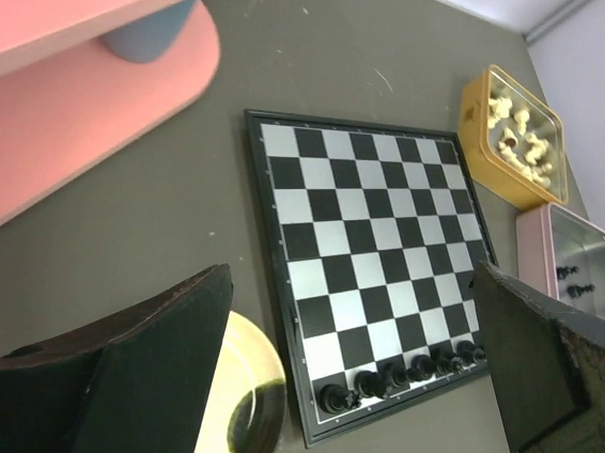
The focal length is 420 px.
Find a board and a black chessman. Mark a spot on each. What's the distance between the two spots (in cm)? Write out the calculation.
Board: pixel (376, 233), depth ≈ 45.2 cm
Black chessman: pixel (336, 399), depth ≈ 35.4 cm
Gap across the image ≈ 14.4 cm
Depth gap = 45.2 - 35.4 = 9.8 cm
Distance = √(gap across the image² + depth gap²) = √(14.4² + 9.8²) = 17.4 cm
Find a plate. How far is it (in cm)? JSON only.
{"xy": [243, 418], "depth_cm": 33.4}
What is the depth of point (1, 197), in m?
0.279
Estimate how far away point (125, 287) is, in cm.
32.3
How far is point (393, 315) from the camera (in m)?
0.429
